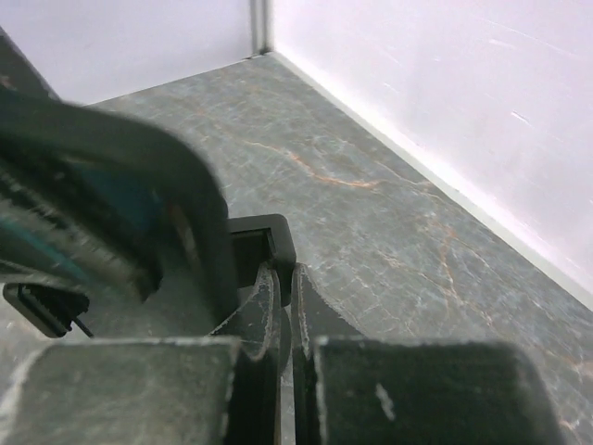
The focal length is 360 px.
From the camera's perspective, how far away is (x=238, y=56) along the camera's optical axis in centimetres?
67.2

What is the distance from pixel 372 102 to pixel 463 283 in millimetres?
287

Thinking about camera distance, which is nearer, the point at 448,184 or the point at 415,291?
the point at 415,291

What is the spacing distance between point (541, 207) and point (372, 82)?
263mm

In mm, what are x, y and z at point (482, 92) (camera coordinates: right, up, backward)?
(196, 137, -376)

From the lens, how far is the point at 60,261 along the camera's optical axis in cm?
7.9

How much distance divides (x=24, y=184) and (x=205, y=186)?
1.47 inches

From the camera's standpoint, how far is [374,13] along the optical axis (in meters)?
0.449

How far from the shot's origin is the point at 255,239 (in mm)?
140

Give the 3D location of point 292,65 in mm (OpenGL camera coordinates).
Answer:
(-4, 266, -608)

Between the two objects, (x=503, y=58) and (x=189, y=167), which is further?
(x=503, y=58)

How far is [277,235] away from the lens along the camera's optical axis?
0.450 feet

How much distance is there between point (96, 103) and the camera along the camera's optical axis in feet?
1.730

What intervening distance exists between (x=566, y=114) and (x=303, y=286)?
1.102ft

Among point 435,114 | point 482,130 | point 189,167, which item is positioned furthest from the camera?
point 435,114

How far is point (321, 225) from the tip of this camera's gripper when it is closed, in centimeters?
24.1

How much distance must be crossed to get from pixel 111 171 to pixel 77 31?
1.928 ft

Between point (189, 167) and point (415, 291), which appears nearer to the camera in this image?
point (189, 167)

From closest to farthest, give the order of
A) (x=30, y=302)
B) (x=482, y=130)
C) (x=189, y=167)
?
(x=189, y=167)
(x=30, y=302)
(x=482, y=130)

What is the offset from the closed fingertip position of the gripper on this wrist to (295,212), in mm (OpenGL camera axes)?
(2, 32, -249)

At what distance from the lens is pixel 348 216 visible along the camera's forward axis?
0.397 metres

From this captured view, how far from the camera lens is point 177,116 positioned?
503 millimetres

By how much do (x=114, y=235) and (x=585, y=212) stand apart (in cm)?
40.9

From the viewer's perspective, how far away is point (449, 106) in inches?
16.32

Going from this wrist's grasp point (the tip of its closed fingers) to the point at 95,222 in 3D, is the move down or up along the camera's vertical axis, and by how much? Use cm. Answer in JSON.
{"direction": "up", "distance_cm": 2.1}

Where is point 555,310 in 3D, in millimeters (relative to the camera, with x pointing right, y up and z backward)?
(242, -81, -333)

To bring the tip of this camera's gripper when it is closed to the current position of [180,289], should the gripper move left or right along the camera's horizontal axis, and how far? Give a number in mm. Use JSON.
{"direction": "left", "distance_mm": 25}
